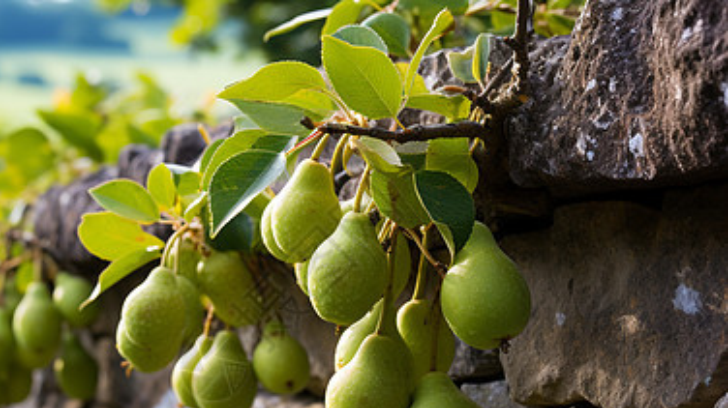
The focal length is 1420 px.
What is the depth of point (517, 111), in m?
0.914
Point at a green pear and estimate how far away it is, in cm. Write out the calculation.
Position in the image: (485, 292)
Endpoints: (475, 223), (490, 347)
Size in pixels = sqrt((490 - 475)^2 + (347 - 223)^2) = 125 px
Physical size ≈ 7.4 cm
Depth = focal length * physical size / size in pixels = 1420 * 7.4 / 125 = 84.1 cm
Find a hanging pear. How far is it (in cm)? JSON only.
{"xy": [370, 395], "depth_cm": 86.6}
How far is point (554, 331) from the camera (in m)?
0.981
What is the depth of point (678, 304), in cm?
88.7
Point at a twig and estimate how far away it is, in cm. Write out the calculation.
Position in the image: (401, 132)
Endpoints: (303, 124), (486, 132)
Size in pixels = sqrt((486 - 303)^2 + (132 - 124)^2) = 183 px
Physical size ≈ 11.5 cm
Depth = focal length * physical size / size in pixels = 1420 * 11.5 / 183 = 89.2 cm
